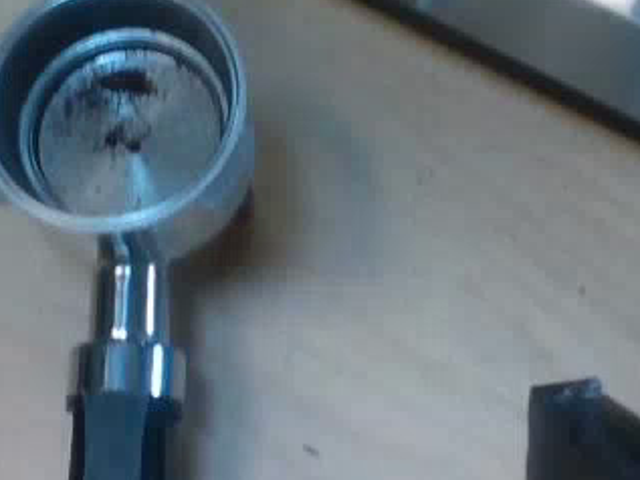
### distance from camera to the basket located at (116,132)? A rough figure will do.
28 centimeters

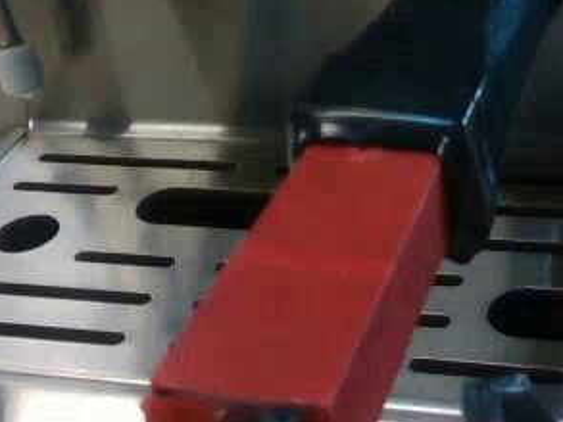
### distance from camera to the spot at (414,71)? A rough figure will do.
16 centimeters

